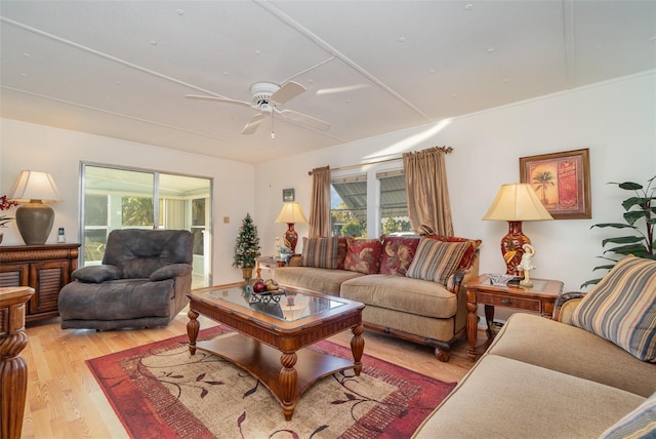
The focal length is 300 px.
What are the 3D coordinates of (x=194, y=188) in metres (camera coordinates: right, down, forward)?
(-2.51, -0.59, 5.57)

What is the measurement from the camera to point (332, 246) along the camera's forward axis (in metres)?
4.21

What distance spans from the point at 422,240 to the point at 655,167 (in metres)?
2.03

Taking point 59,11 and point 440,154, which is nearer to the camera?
point 59,11

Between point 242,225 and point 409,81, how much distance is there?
447cm

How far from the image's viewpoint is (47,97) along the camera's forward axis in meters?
3.05

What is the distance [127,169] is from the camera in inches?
184

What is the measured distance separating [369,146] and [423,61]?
2120 mm

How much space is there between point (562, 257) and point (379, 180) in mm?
2367

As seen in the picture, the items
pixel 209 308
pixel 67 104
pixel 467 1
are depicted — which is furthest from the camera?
pixel 67 104

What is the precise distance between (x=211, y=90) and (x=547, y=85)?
10.5 ft

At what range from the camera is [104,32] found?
2.03m

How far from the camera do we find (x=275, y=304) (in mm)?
2328

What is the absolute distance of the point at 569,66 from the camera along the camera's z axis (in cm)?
246

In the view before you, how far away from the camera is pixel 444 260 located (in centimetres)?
301

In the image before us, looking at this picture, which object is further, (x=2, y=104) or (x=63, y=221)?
(x=63, y=221)

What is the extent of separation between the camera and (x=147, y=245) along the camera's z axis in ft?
12.8

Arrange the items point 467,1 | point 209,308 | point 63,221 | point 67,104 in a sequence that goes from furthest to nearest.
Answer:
point 63,221, point 67,104, point 209,308, point 467,1

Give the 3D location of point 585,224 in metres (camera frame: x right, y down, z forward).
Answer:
(2.46, 0.04, 2.84)

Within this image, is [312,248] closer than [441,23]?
No

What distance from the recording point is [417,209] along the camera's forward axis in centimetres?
385

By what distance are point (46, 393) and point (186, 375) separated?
87cm

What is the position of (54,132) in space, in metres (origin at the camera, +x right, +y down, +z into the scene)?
(-3.66, -1.16, 3.99)
